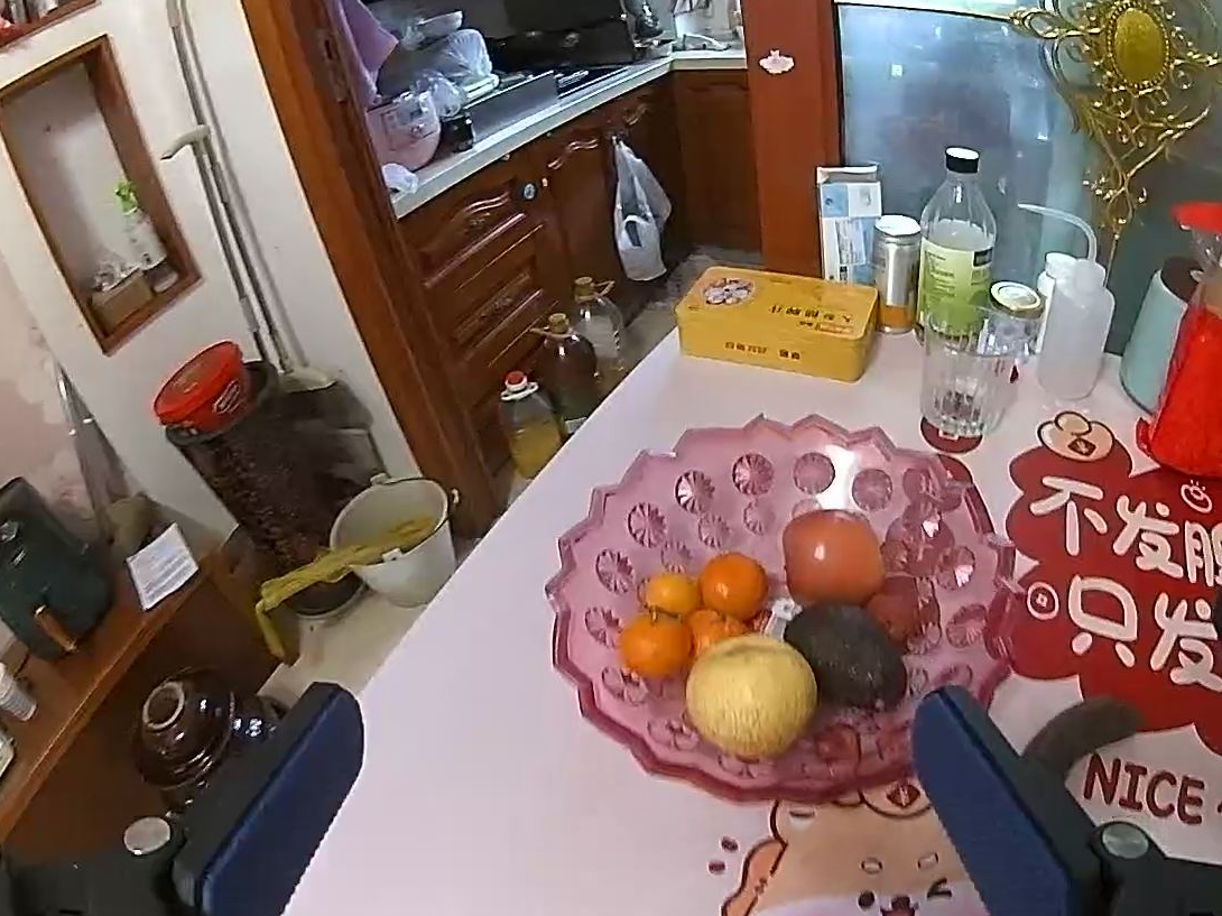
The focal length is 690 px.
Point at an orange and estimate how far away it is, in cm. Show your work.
Location: (736, 588)
Opposite edges: (703, 568), (764, 599)
Size in pixels = sqrt((764 - 703)**2 + (599 - 568)**2) = 68 px
Physical size ~ 4.3 cm
Distance from the camera = focal length * physical size / size in pixels = 690 * 4.3 / 68 = 43.6 cm
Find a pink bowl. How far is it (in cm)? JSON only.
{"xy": [730, 486], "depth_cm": 47.7}
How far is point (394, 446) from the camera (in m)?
1.449
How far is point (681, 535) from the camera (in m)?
0.465
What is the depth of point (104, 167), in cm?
99.9
